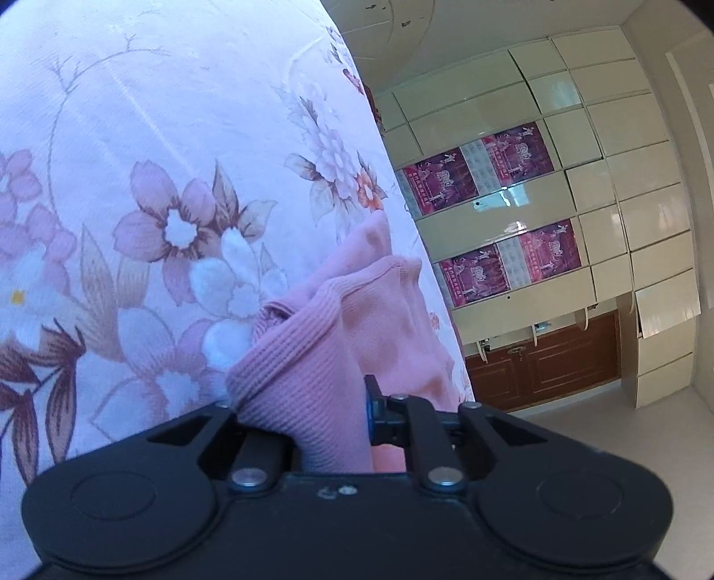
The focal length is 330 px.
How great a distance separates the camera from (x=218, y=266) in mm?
116

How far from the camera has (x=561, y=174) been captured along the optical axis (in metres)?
1.885

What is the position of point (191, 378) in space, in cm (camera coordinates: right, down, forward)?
(-4.9, 2.3, 9.3)

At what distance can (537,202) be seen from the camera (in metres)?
2.027

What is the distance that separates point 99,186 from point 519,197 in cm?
247.8

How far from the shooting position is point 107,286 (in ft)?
0.236

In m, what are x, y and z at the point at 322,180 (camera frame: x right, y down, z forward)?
(-0.018, -0.083, 0.216)

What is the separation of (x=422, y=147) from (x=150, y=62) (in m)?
2.367

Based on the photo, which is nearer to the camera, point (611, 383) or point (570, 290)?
point (570, 290)

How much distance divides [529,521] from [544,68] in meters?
2.668

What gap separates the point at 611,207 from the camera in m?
1.812

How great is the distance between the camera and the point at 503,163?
2013 millimetres

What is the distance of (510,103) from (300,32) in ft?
7.385

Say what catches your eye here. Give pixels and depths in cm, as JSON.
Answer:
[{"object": "floral sheet", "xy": [156, 179], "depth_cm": 9.5}]

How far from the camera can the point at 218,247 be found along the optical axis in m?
0.118

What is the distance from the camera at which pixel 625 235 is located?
6.006ft

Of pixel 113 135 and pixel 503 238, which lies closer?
pixel 113 135

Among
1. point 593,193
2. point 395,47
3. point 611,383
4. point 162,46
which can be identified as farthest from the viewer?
point 611,383
